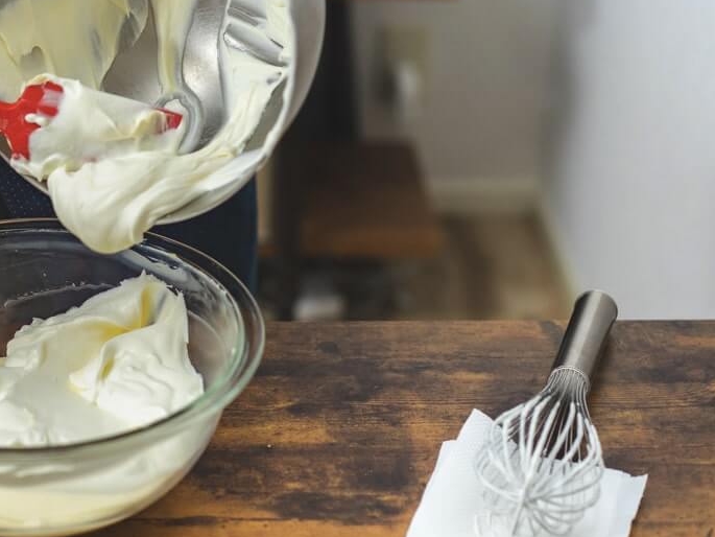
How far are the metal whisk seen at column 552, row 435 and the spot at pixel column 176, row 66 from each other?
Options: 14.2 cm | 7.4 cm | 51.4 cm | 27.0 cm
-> 27.0 cm
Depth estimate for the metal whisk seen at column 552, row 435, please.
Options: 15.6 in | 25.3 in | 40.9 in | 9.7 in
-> 40.9 in
